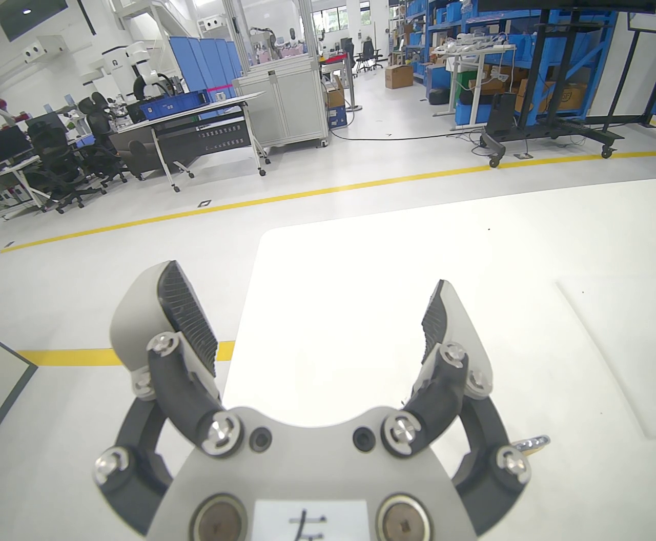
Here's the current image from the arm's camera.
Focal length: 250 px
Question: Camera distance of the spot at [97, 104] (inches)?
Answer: The camera is separated from the spot at [97, 104] by 120.2 inches.

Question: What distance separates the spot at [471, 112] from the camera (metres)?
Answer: Along the camera's viewing axis, the spot at [471, 112] is 2.521 metres out.

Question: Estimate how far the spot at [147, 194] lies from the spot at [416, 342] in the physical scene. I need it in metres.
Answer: In the real scene, the spot at [416, 342] and the spot at [147, 194] are separated by 3.617 metres, point to point.

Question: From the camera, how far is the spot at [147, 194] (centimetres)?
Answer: From where the picture was taken, the spot at [147, 194] is about 294.6 centimetres away.

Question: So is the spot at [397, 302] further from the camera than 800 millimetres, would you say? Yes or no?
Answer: no

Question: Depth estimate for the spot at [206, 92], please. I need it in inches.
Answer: The spot at [206, 92] sits 97.2 inches from the camera.

